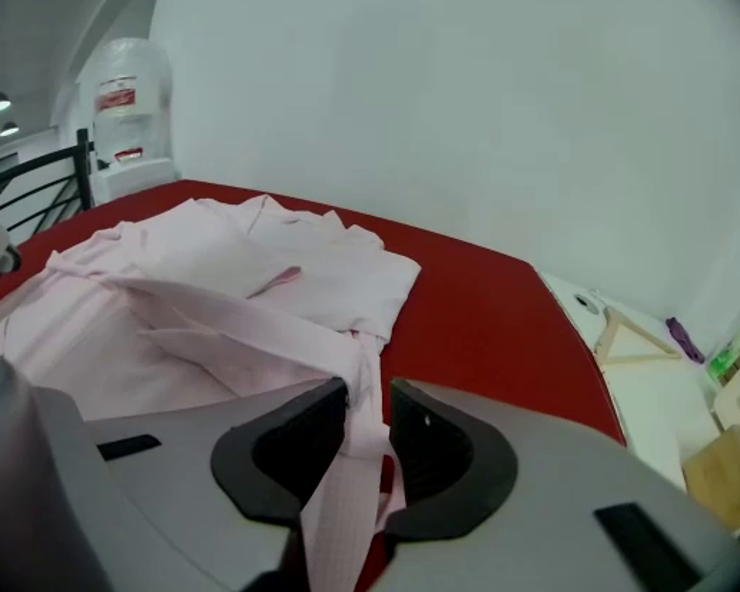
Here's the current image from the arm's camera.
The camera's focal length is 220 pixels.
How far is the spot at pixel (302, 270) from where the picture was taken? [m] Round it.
Looks like 0.24m.
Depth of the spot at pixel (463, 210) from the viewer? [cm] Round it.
43cm or so.
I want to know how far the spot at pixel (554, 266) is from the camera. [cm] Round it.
About 43cm.
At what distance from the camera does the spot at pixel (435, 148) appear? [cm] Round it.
About 38cm from the camera.
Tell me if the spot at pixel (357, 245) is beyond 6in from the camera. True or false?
true
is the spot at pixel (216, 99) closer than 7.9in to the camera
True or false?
false
